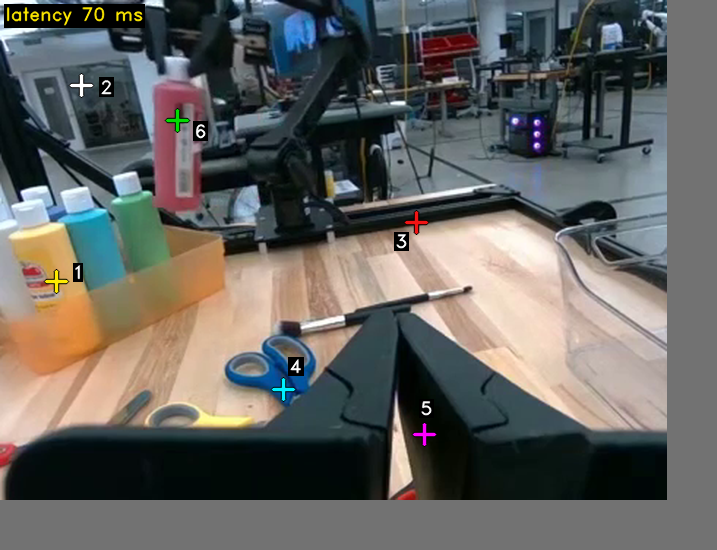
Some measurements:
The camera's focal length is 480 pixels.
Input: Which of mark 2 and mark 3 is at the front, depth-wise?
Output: Mark 3
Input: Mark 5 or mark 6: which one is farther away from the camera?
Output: Mark 6
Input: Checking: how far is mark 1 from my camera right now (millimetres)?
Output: About 479 mm
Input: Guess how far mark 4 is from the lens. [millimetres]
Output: About 394 mm
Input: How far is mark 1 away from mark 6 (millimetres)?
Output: About 203 mm
